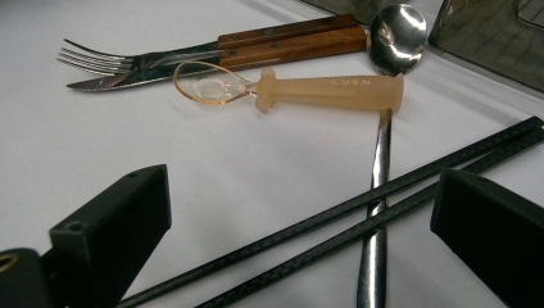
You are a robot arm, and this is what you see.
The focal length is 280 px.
### What's the 3D distance the translucent small spoon at <321, 91> to the spot at pixel <273, 21>?
[a] 10 cm
[b] 6 cm
[c] 3 cm
[a]

### Which lies at a shorter distance from the camera: the metal spoon at <395, 30> or the spot at pixel <339, 286>?
[a] the spot at pixel <339, 286>
[b] the metal spoon at <395, 30>
[a]

### Estimate the distance between the camera and the spot at pixel <100, 172>.
[a] 15 cm
[b] 7 cm
[a]

### How far does the camera sit from the translucent small spoon at <321, 91>?
[a] 15 cm
[b] 8 cm
[a]

### Which is closer: the spot at pixel <273, 21>, the spot at pixel <232, 100>?
[a] the spot at pixel <232, 100>
[b] the spot at pixel <273, 21>
[a]

### Need depth of the spot at pixel <293, 282> from the camera.
[a] 17 cm
[b] 7 cm
[c] 26 cm
[d] 11 cm
[d]

